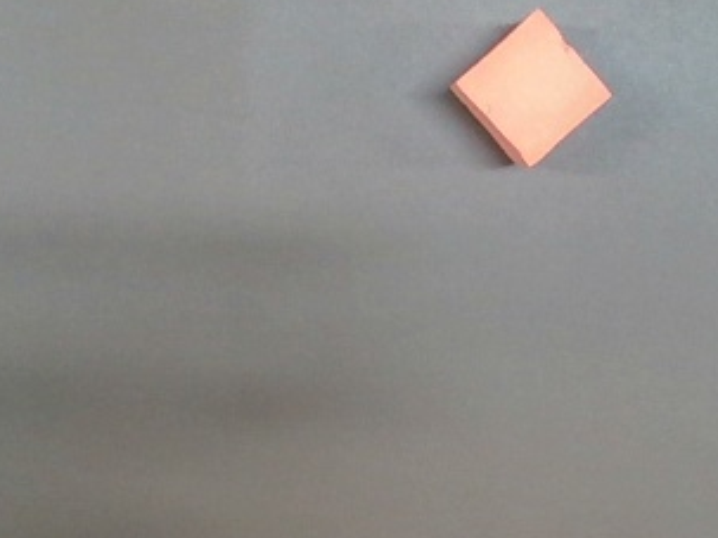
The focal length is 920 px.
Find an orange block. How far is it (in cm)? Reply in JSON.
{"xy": [531, 91], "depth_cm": 50.4}
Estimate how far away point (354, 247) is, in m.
0.582
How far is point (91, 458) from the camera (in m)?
0.617
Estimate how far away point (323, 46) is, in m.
0.554
